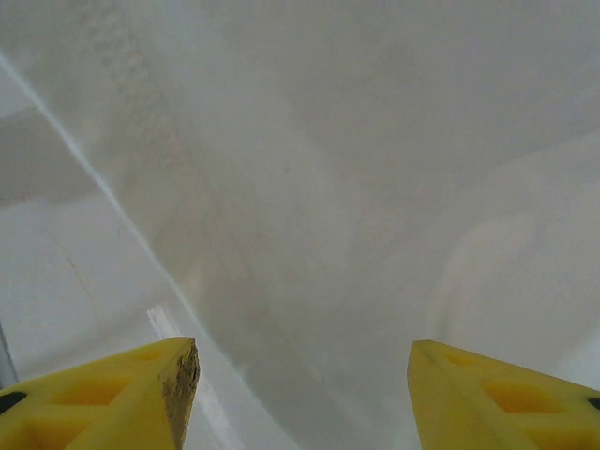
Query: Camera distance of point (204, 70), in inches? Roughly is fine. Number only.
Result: 10
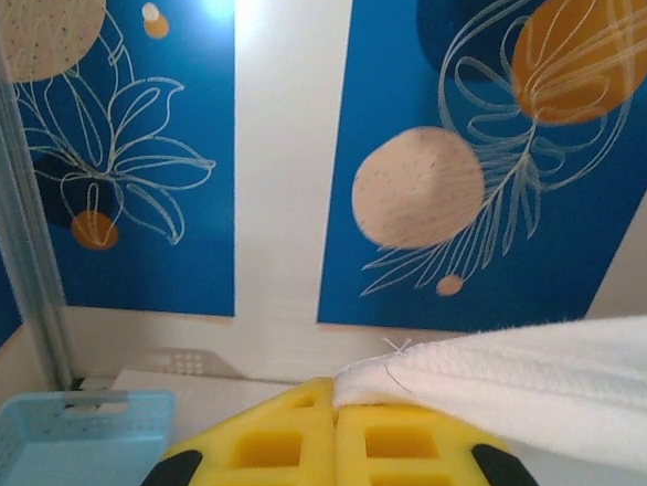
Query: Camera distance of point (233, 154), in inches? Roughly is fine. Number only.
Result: 21
